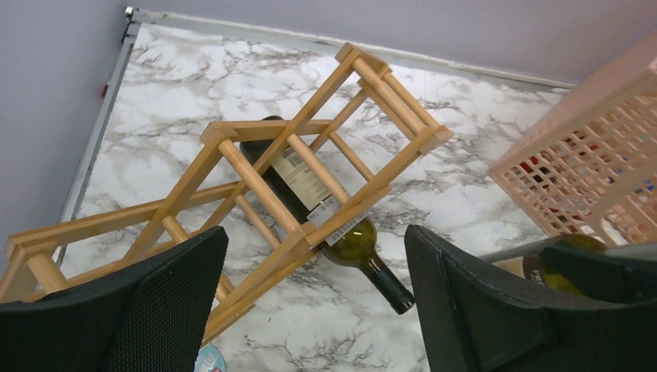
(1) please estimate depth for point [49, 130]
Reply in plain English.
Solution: The camera sees point [49, 130] at a depth of 44.7 centimeters.
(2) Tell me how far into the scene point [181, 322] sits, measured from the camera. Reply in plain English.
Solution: Point [181, 322] lies at roughly 10.4 centimeters from the camera.
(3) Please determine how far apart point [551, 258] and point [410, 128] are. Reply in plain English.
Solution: The distance of point [551, 258] from point [410, 128] is about 15.7 centimeters.
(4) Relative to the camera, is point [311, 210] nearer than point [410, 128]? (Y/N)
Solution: N
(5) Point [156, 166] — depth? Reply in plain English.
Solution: From where the picture was taken, point [156, 166] is about 49.2 centimeters away.
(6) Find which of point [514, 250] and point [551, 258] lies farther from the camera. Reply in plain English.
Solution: Out of point [514, 250] and point [551, 258], the one further from the camera is point [514, 250].
